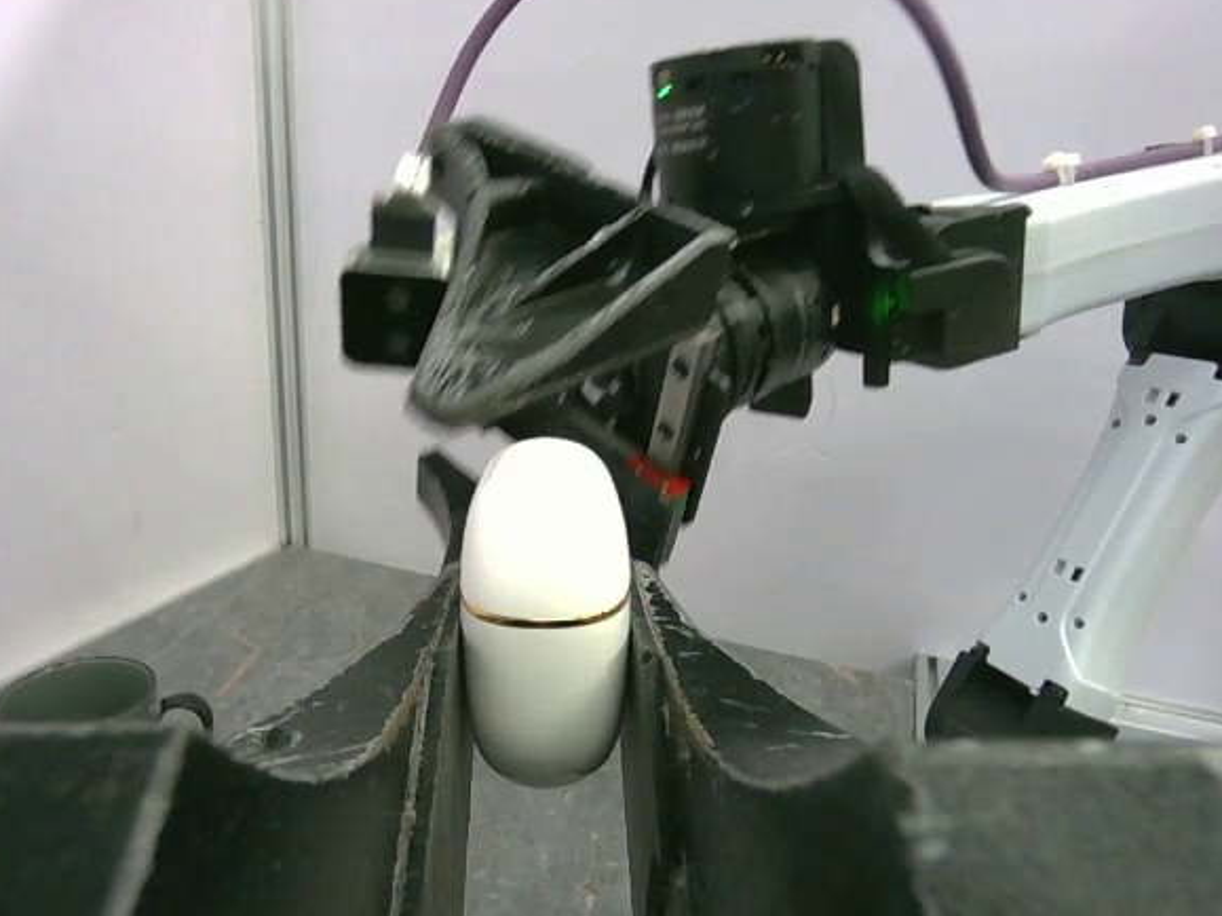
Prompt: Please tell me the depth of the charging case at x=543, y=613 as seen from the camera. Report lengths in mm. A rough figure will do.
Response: 99

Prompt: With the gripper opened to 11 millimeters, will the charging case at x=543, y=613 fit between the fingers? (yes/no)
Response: no

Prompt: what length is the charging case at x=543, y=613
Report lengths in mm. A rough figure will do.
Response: 48

